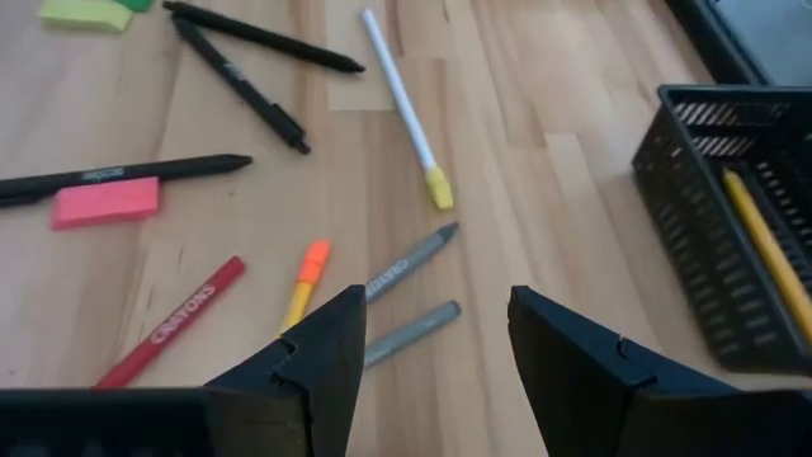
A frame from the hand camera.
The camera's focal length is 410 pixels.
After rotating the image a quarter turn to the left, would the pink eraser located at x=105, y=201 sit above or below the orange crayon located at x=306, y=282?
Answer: below
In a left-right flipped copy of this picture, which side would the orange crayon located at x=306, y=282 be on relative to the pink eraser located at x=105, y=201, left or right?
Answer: left
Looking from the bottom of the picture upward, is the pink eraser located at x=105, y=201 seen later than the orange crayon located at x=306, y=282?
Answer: yes
